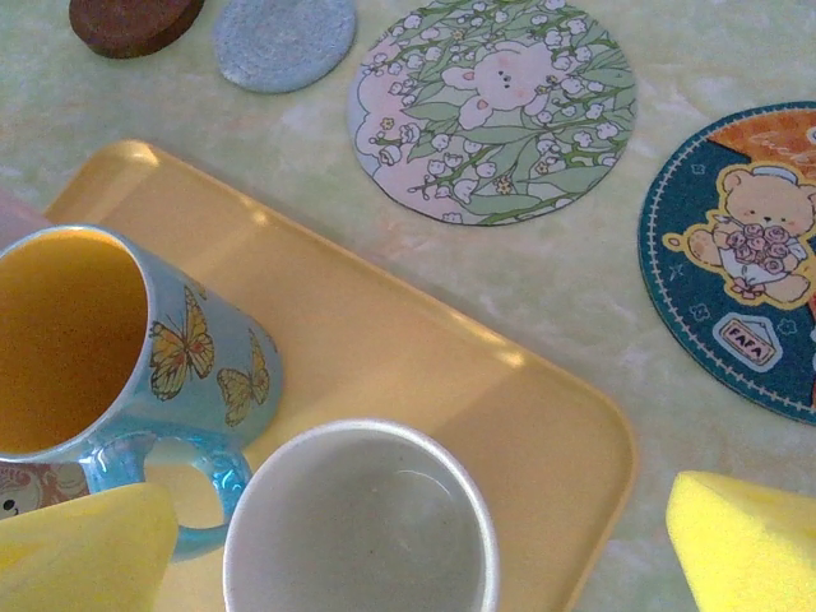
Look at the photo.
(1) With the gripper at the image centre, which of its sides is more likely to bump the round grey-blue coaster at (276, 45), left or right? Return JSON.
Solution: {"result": "left"}
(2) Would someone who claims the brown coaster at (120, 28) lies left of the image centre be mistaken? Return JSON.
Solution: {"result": "no"}
